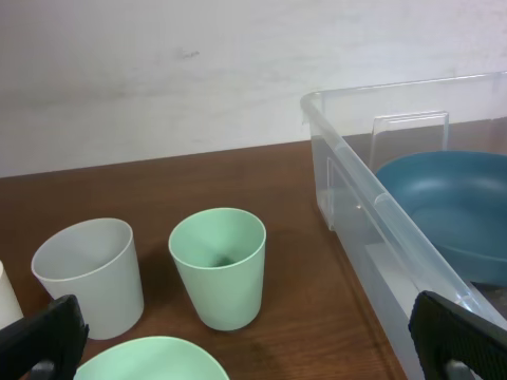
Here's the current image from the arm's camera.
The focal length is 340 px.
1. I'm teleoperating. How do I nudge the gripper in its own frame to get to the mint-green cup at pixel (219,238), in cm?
Left 3.0 cm, then down 10.5 cm, then forward 19.3 cm
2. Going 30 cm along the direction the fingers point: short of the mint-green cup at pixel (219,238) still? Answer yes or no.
No
